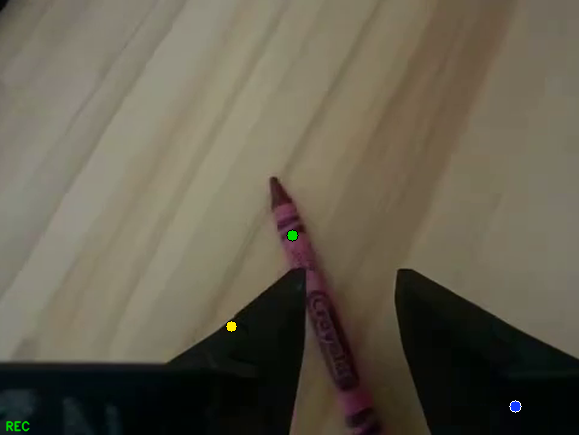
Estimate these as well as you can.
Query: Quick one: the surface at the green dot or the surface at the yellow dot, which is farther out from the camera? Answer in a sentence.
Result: Depth comparison of the surface at the yellow dot and the surface at the green dot: the farther is the surface at the green dot.
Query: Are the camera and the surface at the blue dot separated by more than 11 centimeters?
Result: No
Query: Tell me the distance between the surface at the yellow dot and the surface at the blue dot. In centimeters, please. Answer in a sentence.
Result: The actual distance between the surface at the yellow dot and the surface at the blue dot is close to 4.7 centimeters.
